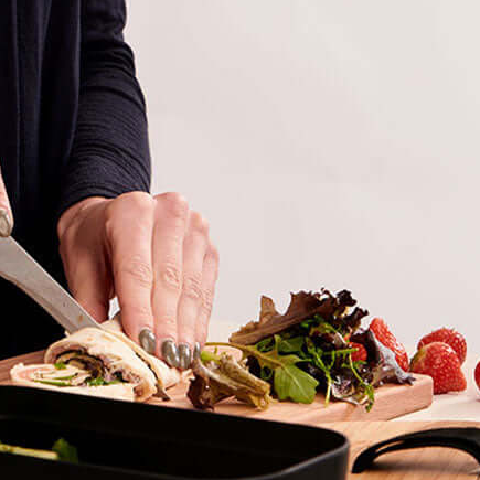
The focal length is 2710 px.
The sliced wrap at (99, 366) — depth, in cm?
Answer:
126.4 centimeters.
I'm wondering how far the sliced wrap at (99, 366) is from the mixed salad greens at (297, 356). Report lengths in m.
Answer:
Roughly 0.097 meters in a straight line.
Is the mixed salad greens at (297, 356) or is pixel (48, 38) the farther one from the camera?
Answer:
That would be pixel (48, 38).
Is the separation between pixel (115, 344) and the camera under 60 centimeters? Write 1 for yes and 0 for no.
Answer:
0
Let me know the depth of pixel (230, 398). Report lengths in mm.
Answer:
Roughly 1263 millimeters from the viewpoint.
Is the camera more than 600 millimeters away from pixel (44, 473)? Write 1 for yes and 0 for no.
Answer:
1
